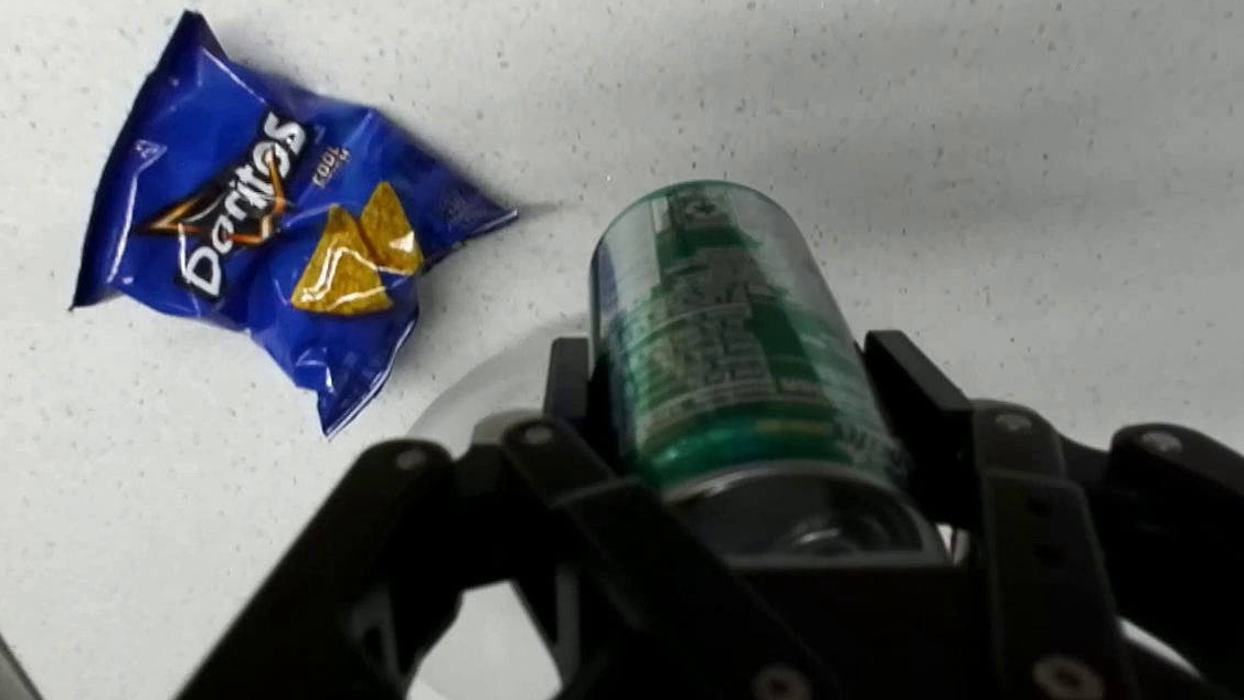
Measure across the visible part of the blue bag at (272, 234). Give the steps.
Real span ≈ 13.3 cm
Endpoints: (113, 148), (416, 312)
Span in pixels = √((416 - 113)² + (312 - 148)²) = 345 px
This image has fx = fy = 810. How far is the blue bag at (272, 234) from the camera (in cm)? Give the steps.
Depth = focal length · real span / span in pixels = 810 · 13.3 / 345 = 31.2 cm
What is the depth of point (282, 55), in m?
0.326
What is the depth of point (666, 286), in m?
0.157
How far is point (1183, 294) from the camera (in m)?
0.374
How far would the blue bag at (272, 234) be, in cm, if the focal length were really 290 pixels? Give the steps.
Depth = focal length · real span / span in pixels = 290 · 13.3 / 345 = 11.2 cm
